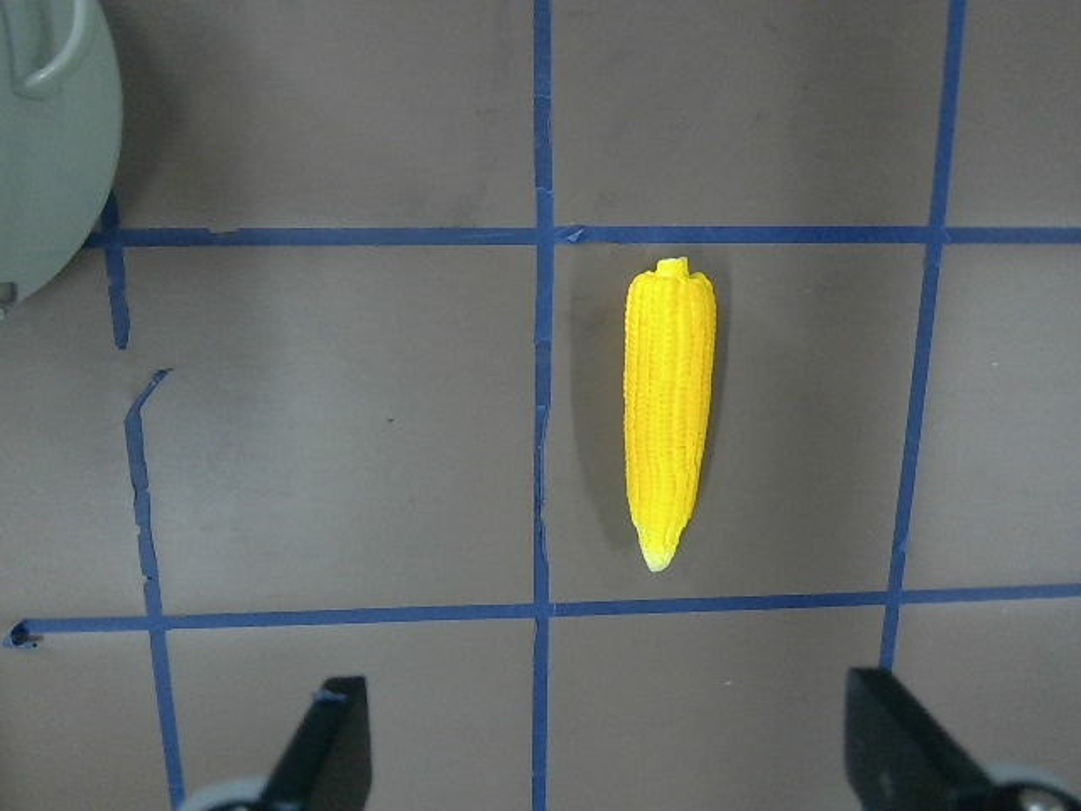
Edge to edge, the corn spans 47 mm.
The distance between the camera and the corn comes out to 426 mm.
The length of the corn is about 184 mm.
